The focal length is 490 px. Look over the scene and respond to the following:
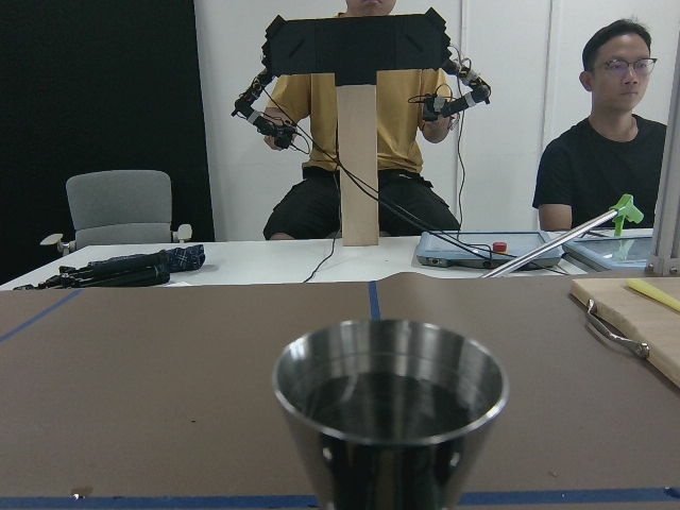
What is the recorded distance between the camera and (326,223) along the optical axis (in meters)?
1.45

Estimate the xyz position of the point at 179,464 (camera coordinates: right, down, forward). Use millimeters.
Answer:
(-105, 135, 322)

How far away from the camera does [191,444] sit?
0.34 meters

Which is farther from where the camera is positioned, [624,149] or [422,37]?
[624,149]

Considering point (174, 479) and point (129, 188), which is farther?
point (129, 188)

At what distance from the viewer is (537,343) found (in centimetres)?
47.0

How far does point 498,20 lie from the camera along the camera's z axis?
2.32m

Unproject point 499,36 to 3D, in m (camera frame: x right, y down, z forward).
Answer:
(0.756, -1.050, 2.342)

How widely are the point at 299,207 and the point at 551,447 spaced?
119.9cm

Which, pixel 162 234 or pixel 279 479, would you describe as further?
pixel 162 234

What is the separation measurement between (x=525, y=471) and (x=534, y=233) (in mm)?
980

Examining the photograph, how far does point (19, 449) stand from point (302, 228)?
110.2 centimetres

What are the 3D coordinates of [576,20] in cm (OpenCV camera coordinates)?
(111.4, -112.0, 232.5)

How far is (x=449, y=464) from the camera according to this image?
19.6 centimetres

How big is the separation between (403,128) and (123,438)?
4.754 ft

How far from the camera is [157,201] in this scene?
2.29 metres

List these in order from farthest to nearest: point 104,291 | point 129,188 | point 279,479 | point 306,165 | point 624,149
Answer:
1. point 129,188
2. point 306,165
3. point 624,149
4. point 104,291
5. point 279,479

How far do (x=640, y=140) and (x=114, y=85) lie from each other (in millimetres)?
2127

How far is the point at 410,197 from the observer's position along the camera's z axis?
1.53 metres

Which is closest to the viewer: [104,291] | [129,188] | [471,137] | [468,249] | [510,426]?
[510,426]

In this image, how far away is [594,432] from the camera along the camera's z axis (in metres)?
0.34

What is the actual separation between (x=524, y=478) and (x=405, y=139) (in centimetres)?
146.8

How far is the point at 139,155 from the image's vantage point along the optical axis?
7.626 ft
